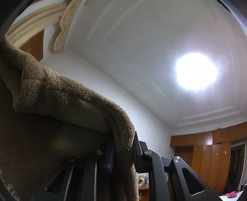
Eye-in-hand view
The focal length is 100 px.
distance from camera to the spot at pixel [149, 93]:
2.5 metres.
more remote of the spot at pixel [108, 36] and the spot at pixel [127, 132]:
The spot at pixel [108, 36].
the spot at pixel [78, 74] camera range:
1.8 metres.
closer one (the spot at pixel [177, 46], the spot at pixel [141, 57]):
The spot at pixel [177, 46].
